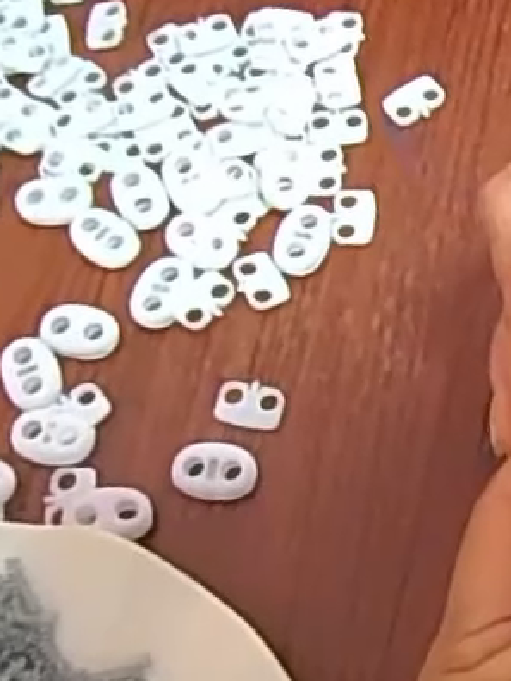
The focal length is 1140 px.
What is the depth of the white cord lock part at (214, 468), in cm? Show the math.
Opposite edges: (170, 471), (258, 471)
True span ≈ 2.4 cm
Span in the image = 258 − 170 = 88 px
Depth = focal length × true span / span in the image = 1140 × 2.4 / 88 = 31.1 cm
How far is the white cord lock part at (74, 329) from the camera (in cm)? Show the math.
Opposite edges: (38, 332), (120, 332)
True span ≈ 2.4 cm
Span in the image = 120 − 38 = 82 px
Depth = focal length × true span / span in the image = 1140 × 2.4 / 82 = 33.4 cm
